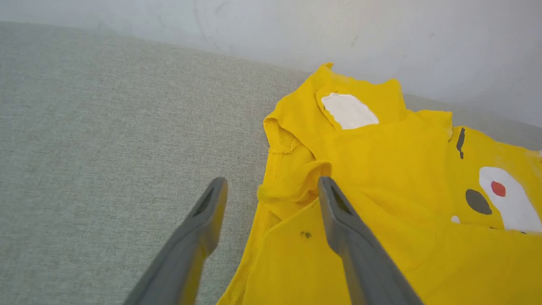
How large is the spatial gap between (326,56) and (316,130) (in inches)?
10.02

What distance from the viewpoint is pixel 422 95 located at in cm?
50.8

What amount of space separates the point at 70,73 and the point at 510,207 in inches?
19.54

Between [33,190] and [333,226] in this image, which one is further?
[33,190]

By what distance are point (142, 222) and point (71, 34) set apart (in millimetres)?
252

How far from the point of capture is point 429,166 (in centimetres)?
24.6

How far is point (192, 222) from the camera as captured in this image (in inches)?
3.11

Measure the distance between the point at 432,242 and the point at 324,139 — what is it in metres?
0.129

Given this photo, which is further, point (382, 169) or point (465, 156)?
point (465, 156)

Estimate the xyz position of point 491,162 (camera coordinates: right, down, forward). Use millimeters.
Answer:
(292, 14, 289)

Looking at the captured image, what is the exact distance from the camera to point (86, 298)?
0.136 meters

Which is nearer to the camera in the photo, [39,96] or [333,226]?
[333,226]

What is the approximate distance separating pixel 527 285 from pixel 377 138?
0.191 metres

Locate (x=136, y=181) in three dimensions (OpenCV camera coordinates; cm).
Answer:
(-10.0, 2.1, 17.8)

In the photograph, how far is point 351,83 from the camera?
1.060 ft

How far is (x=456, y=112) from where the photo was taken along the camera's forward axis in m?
0.368

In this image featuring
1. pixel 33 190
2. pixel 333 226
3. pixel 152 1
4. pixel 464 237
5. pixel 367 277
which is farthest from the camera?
pixel 152 1

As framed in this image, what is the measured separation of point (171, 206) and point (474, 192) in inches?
12.29

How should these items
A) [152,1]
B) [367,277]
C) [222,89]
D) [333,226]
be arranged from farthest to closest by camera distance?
[152,1] > [222,89] > [333,226] > [367,277]

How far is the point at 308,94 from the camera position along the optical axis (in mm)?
278

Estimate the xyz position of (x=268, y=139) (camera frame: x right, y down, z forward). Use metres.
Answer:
(-0.002, -0.012, 0.223)

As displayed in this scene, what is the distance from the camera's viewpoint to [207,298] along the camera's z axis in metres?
0.148

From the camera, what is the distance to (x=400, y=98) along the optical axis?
0.316 meters
